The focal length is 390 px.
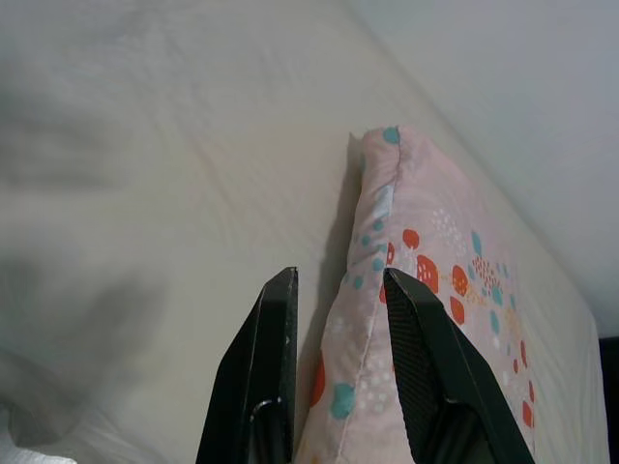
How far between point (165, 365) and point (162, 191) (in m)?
0.17

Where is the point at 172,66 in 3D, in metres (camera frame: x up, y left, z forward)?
(0.195, 0.166, 0.474)

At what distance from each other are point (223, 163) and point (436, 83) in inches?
24.40

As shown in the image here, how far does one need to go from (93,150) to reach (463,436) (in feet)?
1.34

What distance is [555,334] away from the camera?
2.661ft

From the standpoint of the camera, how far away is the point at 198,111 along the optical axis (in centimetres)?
46.8

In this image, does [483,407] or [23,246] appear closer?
[483,407]

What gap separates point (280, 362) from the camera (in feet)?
0.24

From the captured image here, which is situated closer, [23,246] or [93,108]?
[23,246]

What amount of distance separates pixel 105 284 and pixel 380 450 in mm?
271

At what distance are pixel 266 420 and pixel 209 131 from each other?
0.44m

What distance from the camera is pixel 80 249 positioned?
33.9 cm

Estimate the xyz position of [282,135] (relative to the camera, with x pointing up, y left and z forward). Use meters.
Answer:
(0.124, 0.036, 0.533)

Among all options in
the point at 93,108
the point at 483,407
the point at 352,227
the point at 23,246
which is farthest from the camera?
the point at 352,227

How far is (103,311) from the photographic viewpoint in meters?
0.33

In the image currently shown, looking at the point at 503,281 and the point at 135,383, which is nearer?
the point at 135,383

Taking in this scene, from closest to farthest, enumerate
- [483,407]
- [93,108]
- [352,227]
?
1. [483,407]
2. [93,108]
3. [352,227]

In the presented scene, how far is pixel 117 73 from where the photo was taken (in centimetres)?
42.9

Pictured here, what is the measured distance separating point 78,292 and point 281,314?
307 mm

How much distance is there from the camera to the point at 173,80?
46.6cm

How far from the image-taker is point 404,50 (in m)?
0.87

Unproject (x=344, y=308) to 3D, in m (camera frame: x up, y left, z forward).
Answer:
(-0.083, -0.036, 0.398)

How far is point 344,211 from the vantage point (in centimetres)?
53.9
